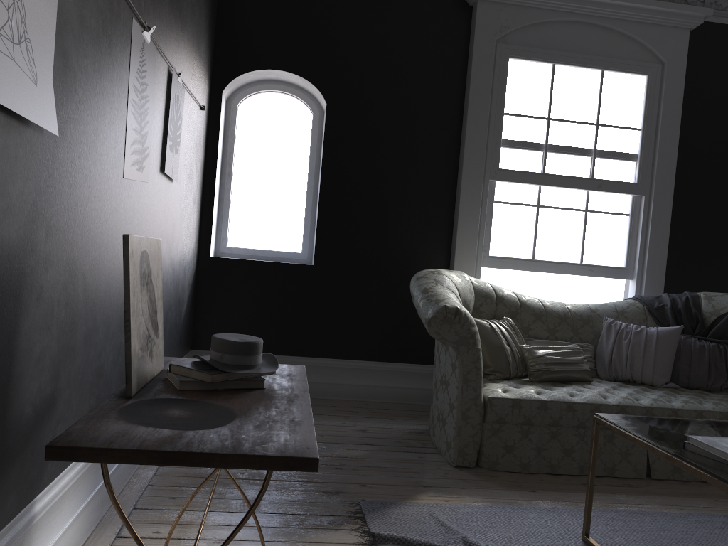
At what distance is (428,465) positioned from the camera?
364 cm

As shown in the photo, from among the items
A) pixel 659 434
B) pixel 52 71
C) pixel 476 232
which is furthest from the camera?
pixel 476 232

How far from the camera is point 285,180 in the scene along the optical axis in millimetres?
5416

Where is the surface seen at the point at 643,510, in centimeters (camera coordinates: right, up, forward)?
(142, -114, 319)

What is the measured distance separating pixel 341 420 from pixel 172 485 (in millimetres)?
1680

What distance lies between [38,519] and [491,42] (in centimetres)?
461

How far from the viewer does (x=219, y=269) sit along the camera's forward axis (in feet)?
16.6

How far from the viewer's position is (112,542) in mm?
2401

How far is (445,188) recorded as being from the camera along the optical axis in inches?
206

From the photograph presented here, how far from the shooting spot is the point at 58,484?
2124 millimetres

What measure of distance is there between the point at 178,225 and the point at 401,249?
1905mm

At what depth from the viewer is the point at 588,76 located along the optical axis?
5255 millimetres

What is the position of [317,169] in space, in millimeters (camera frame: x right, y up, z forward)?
(-399, 995, 5407)

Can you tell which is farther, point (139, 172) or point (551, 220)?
point (551, 220)

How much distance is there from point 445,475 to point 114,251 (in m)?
2.09

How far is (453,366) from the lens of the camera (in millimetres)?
3709

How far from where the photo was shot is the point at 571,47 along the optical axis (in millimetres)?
5219

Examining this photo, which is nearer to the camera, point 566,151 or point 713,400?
point 713,400

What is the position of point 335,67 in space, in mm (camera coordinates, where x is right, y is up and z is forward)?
(-227, 1757, 5087)

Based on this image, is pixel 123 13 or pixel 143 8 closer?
pixel 123 13

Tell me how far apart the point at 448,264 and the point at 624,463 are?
2.15 metres

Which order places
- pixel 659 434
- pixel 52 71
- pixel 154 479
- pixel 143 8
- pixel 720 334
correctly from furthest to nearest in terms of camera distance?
1. pixel 720 334
2. pixel 154 479
3. pixel 143 8
4. pixel 659 434
5. pixel 52 71

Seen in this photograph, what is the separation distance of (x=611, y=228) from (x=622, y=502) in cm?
276
